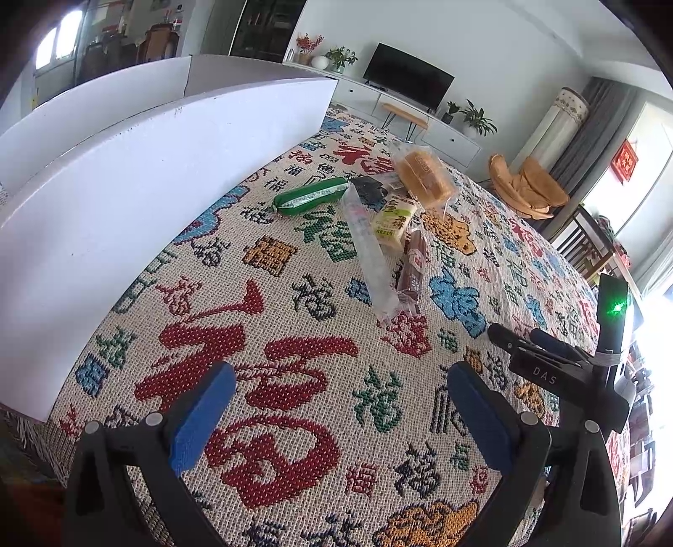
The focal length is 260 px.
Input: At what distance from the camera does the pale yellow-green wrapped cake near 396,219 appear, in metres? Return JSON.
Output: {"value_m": 0.26}
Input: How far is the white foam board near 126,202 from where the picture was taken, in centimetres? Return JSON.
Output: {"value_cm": 10}
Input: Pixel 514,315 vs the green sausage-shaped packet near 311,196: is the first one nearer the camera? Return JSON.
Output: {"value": false}
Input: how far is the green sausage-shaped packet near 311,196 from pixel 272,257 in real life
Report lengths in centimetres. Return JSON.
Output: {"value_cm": 7}
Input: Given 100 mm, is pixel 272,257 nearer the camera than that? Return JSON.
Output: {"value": false}
